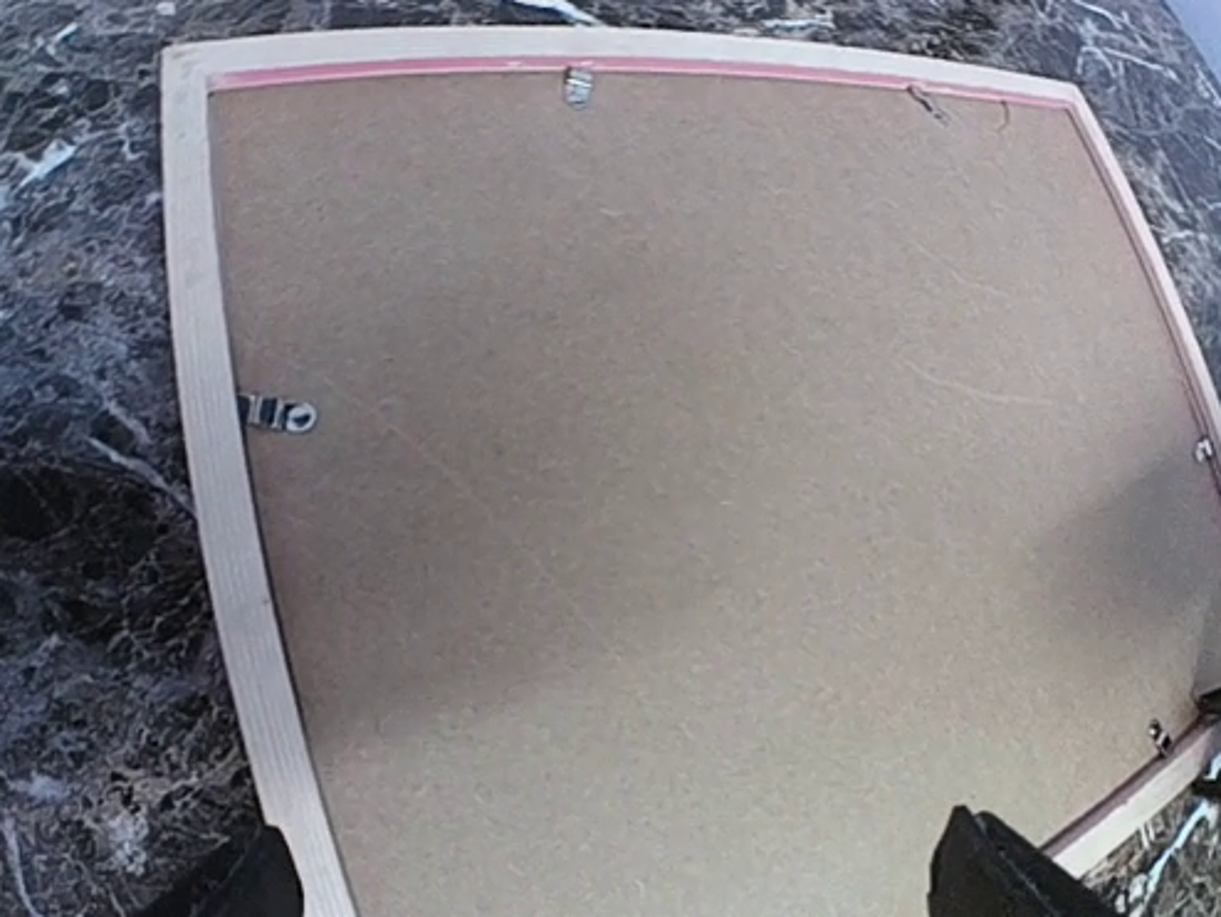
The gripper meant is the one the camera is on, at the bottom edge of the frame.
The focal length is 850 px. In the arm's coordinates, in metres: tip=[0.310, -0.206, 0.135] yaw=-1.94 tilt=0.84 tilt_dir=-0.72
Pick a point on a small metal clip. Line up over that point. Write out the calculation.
Small metal clip: at (278, 414)
Spot straight below the gripper: (445, 798)
Error right in the picture ≈ -0.050 m
Error up in the picture ≈ 0.098 m
Picture right, in the arm's axes = (cos(yaw), sin(yaw)) = (cos(-1.94), sin(-1.94)) = (-0.361, -0.933)
Picture up, in the arm's axes = (-sin(yaw), cos(yaw)) = (0.933, -0.361)
Move = error right * picture right + error up * picture up = -0.050 * (-0.361, -0.933) + 0.098 * (0.933, -0.361) = (0.109, 0.011) m
Target = tip + move = (0.310, -0.206) + (0.109, 0.011) = (0.419, -0.195) m
Distance to move = sqrt(0.109^2 + 0.011^2) = 0.110 m
Lined up before moving (within 0.02 m)? 0.110 >= 0.02, so no
